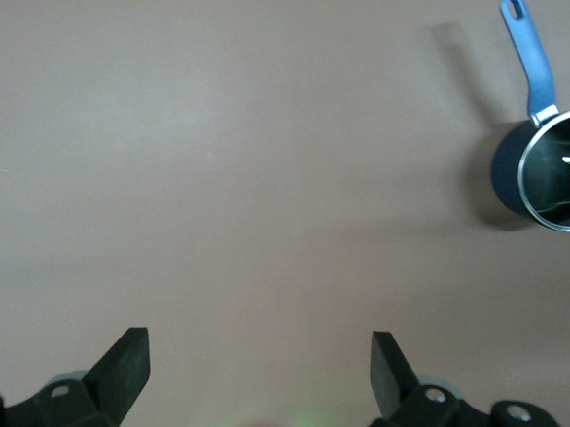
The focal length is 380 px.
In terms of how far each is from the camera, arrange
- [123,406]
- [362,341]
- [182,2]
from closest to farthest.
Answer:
[123,406] < [182,2] < [362,341]

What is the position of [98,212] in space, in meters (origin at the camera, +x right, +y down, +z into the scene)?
(-0.316, -0.002, 0.636)

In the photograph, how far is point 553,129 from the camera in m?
0.545

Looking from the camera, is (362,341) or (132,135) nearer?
(132,135)

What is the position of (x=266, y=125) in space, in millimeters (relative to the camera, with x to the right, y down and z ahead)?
(-30, -139, 599)

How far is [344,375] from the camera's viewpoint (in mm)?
680

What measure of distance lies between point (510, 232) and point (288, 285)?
1.244 feet

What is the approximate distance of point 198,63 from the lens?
1.914ft

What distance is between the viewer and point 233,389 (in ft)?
2.277

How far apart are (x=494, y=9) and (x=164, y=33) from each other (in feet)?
1.638

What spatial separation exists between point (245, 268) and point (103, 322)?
280mm

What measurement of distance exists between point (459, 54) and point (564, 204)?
0.932 ft

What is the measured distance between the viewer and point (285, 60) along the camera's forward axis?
1.899 ft

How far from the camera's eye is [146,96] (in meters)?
0.596

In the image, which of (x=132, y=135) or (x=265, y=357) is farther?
(x=265, y=357)

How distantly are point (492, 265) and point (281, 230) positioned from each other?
1.181 feet

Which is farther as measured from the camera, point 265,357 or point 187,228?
point 265,357

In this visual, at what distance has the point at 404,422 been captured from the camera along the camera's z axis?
3.62 inches

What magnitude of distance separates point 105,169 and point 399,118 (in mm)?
484

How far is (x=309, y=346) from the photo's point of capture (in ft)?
2.201

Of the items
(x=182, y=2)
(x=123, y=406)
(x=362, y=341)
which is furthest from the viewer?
(x=362, y=341)

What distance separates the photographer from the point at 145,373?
0.150 metres

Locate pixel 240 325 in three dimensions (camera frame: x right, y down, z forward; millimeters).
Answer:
(-78, 198, 668)
